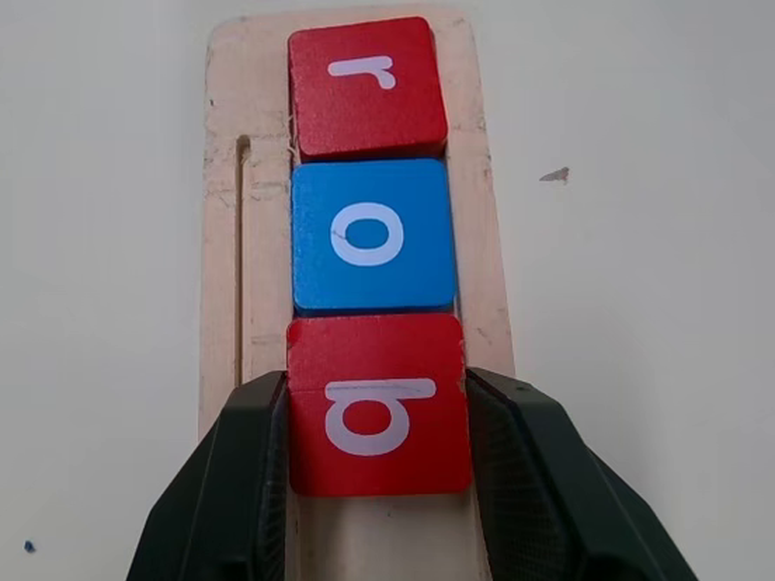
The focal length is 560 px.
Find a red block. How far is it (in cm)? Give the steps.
Position in the image: (364, 77)
Edges: (292, 102), (438, 84)
Span in the image = √((438 - 292)² + (102 - 84)²) = 147 px
Physical span ≈ 3.1 cm
Distance = focal length × physical span / span in the image = 560 × 3.1 / 147 = 11.8 cm
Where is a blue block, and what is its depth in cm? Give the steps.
Position in the image: (371, 221)
Edges: (292, 240), (450, 233)
Span in the image = √((450 - 292)² + (240 - 233)²) = 158 px
Physical span ≈ 3.1 cm
Distance = focal length × physical span / span in the image = 560 × 3.1 / 158 = 11.0 cm
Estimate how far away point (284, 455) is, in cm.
8.6
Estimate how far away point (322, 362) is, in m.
0.095
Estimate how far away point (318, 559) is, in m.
0.097
